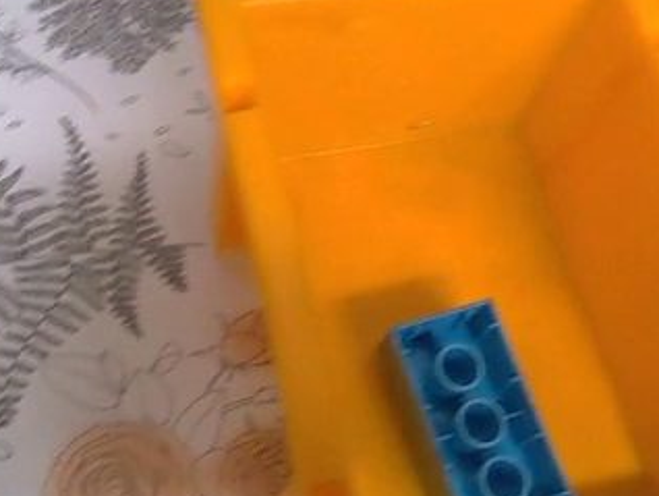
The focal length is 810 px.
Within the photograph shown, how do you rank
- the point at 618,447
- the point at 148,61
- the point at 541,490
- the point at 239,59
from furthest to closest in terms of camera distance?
1. the point at 148,61
2. the point at 618,447
3. the point at 541,490
4. the point at 239,59

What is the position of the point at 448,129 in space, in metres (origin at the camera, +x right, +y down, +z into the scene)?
(0.040, -0.039, 0.274)

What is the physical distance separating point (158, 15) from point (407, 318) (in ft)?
0.450

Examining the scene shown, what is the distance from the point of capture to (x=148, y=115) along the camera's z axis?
267mm

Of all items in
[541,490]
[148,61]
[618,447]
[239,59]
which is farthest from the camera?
[148,61]

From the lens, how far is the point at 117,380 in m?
0.230

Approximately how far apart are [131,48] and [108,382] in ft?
0.382

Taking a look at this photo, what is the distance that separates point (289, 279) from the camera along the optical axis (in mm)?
166

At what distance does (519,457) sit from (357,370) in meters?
0.052

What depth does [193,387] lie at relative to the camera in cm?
23.2

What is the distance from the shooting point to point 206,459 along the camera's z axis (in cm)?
22.4

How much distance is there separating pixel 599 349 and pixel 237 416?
11.2 centimetres

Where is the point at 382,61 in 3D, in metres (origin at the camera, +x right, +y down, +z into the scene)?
(0.015, -0.052, 0.229)

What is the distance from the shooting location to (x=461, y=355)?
22.5 centimetres

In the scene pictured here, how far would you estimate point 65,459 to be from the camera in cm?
21.9

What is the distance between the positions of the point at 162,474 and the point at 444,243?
11.2 cm

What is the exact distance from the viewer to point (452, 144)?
0.275 m

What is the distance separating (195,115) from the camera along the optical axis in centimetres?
26.9

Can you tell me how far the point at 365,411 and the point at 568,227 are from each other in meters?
0.089

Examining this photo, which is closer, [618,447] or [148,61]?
[618,447]

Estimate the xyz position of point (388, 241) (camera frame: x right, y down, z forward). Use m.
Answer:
(0.019, -0.002, 0.257)

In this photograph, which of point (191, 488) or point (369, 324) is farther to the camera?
point (369, 324)

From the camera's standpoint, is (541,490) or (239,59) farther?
(541,490)
